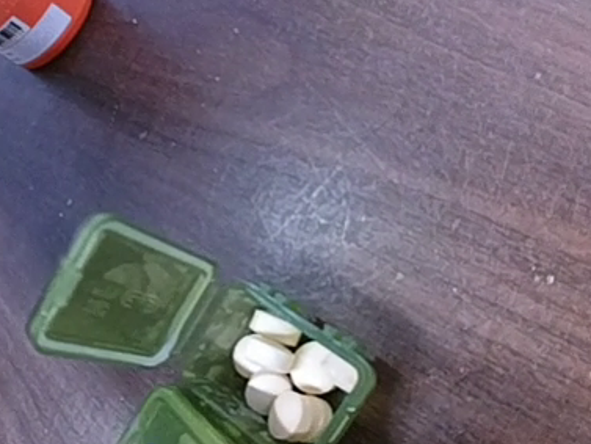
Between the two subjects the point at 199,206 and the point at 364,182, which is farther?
the point at 199,206

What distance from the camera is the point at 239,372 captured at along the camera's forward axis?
0.384 ft

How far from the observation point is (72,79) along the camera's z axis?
20.8 cm

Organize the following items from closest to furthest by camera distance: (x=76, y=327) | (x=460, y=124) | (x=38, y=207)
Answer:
1. (x=76, y=327)
2. (x=460, y=124)
3. (x=38, y=207)

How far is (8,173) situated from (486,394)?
204 millimetres

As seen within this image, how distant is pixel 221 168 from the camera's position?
0.514ft

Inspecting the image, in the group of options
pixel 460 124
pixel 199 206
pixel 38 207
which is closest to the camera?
pixel 460 124

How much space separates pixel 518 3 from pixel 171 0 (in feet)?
0.43

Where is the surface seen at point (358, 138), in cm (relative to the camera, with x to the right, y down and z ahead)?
(1.7, -2.2, 14.1)

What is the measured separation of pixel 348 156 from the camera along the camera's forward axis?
0.14 meters

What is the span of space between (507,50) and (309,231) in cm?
7.2

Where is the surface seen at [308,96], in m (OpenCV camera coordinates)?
(0.004, -0.036, 0.152)

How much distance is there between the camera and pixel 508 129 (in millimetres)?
123

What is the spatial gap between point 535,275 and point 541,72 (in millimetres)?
53

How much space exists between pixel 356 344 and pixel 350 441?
2.3 cm

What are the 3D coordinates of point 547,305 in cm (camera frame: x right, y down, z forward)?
(5.6, 1.8, 10.7)

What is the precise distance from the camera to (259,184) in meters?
0.15

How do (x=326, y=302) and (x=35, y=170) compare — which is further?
(x=35, y=170)

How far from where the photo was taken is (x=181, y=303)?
104 millimetres

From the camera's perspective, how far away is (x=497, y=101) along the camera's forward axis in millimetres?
127

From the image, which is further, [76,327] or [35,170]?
[35,170]

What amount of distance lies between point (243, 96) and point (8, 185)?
11.7 centimetres

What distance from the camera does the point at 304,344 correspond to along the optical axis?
115 mm
